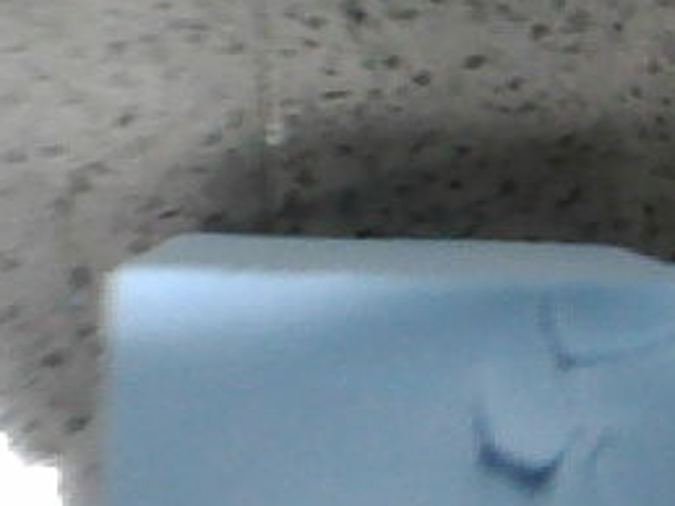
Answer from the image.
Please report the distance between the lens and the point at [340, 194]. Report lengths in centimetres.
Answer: Looks like 17.9 centimetres.
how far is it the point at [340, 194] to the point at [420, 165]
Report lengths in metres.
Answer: 0.012 metres or so.
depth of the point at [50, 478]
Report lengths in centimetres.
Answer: That's 18.1 centimetres.
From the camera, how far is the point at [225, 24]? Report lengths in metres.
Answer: Close to 0.178 metres.
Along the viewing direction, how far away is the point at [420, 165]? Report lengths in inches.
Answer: About 7.1 inches from the camera.
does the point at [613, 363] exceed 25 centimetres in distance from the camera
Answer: no
